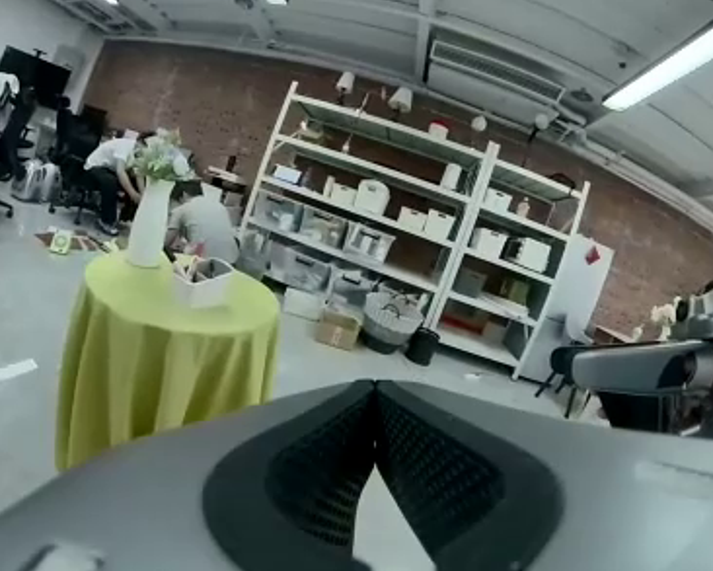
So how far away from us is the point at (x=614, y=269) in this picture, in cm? That's 285.5 cm.
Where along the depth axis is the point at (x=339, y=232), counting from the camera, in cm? It's 263.9 cm away.
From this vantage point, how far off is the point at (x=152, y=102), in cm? Close to 327.5 cm.
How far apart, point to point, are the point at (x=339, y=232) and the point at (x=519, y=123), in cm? That's roughly 229.0 cm.
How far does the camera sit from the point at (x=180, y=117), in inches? Maybe 128.4 in.
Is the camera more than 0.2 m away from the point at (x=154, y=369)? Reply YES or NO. YES.
